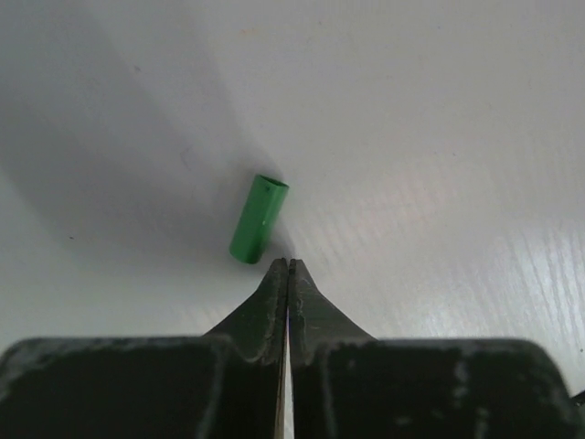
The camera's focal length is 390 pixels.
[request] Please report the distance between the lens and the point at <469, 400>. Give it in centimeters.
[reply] It's 3.1cm away.
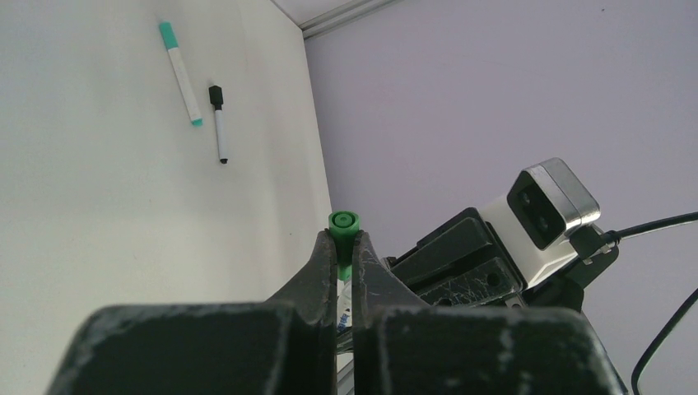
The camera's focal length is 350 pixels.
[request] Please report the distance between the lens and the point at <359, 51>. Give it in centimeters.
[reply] It's 78.2cm away.
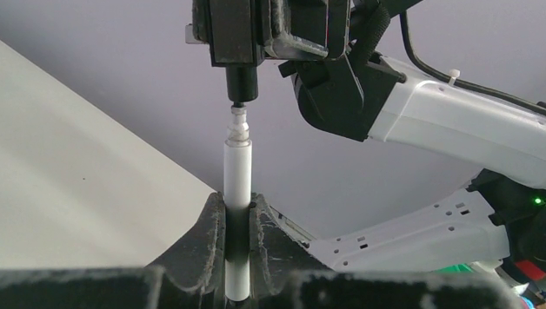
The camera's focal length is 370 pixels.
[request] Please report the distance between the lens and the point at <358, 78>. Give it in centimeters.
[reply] It's 27.5cm away.
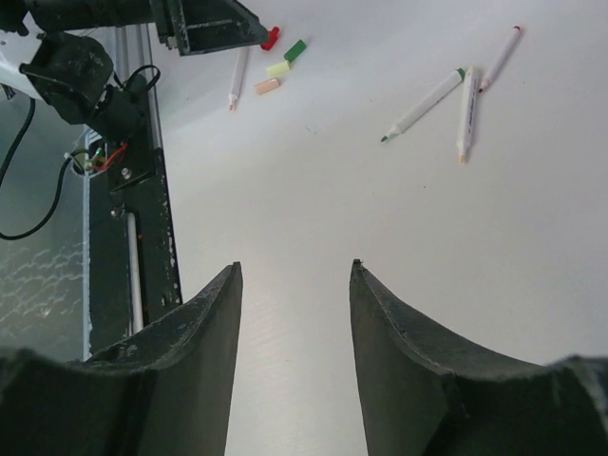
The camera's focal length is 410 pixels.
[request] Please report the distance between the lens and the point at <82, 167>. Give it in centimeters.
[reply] It's 58.2cm away.
